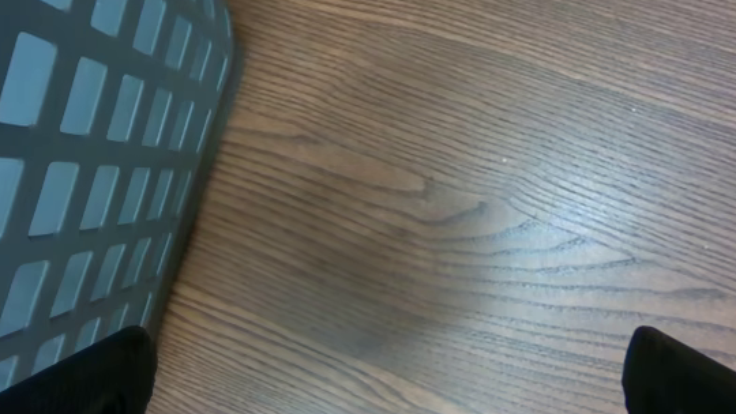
Q: How far does the spot at (340, 153) lie from the point of view of this shot? Give it in millimeters. Number only.
A: 286
Q: Which of these two is further from the camera: the spot at (325, 21), the spot at (49, 146)?
A: spot at (325, 21)
Q: How far do you reckon the spot at (49, 146) is from the spot at (340, 153)? Give it in millimeters. Number only.
A: 166
Q: The spot at (68, 263) vs the spot at (534, 245), which is nearer the lens?
A: spot at (68, 263)
Q: For this image, determine the depth of the spot at (631, 273). Give it in millimeters. Number only.
A: 261
